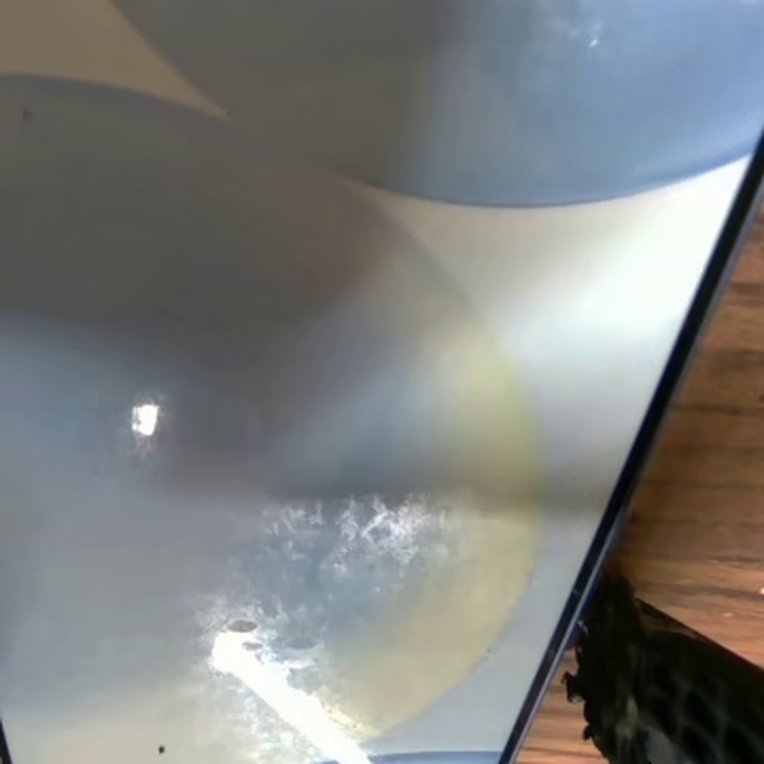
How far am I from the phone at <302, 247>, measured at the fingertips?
About 0.056 m straight-line.
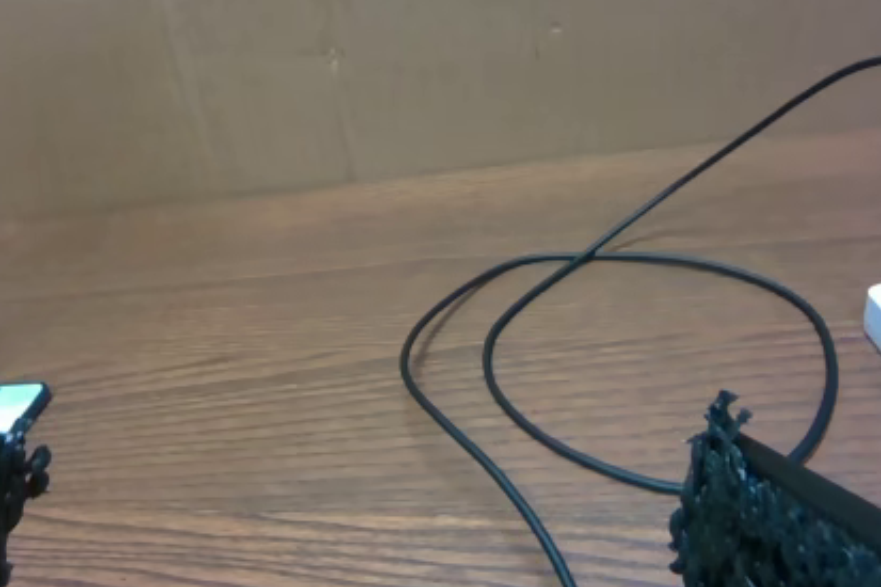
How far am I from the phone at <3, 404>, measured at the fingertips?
About 0.417 m straight-line.
